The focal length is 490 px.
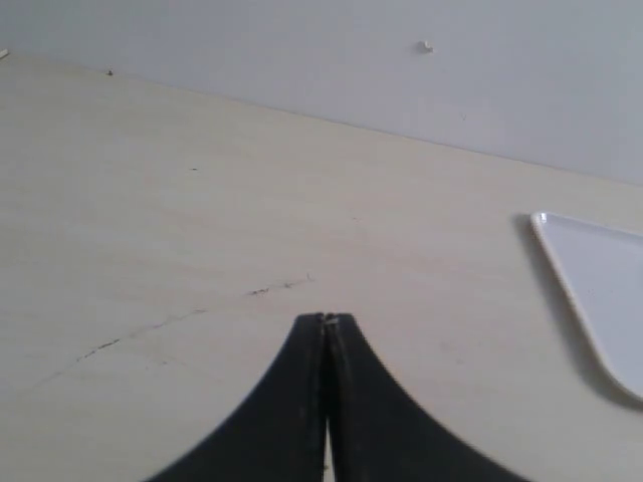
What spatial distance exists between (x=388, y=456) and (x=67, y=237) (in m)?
0.38

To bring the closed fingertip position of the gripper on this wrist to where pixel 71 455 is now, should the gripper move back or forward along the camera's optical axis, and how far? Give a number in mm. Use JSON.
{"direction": "forward", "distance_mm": 139}

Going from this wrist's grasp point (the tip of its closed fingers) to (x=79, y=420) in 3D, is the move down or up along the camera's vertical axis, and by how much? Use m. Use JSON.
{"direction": "down", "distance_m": 0.079}

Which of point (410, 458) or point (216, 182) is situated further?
point (216, 182)

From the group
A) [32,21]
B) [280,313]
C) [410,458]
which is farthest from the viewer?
[32,21]

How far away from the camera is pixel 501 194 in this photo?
0.61 m

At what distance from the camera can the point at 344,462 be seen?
0.215ft

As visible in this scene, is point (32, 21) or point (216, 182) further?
point (32, 21)

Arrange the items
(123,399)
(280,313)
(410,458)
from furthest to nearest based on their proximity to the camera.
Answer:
(280,313) > (123,399) > (410,458)

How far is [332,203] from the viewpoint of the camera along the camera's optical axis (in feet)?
1.66

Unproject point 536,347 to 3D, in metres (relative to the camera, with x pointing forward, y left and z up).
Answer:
(0.400, -0.173, -0.104)

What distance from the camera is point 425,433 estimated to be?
0.227 ft

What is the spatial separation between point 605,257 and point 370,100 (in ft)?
1.10

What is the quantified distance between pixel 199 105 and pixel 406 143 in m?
0.28

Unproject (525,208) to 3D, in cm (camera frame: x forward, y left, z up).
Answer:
(58.9, -24.4, 1.2)

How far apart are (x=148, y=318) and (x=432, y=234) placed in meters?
0.29

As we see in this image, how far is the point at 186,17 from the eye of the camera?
0.60m

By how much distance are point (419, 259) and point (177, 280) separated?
0.22m

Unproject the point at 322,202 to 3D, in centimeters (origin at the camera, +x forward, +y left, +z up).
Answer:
(50.5, -0.2, 1.7)

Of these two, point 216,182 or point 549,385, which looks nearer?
point 549,385

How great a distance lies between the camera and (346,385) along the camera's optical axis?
84 millimetres

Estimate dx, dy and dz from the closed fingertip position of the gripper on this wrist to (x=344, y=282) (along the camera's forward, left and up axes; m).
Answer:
(0.293, -0.019, -0.022)

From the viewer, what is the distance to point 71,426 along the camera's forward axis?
0.27m

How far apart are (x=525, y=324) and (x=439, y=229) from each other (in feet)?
0.43

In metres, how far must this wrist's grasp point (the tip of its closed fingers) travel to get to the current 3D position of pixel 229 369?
0.22

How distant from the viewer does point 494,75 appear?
0.64 meters

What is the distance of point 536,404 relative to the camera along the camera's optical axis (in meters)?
0.35
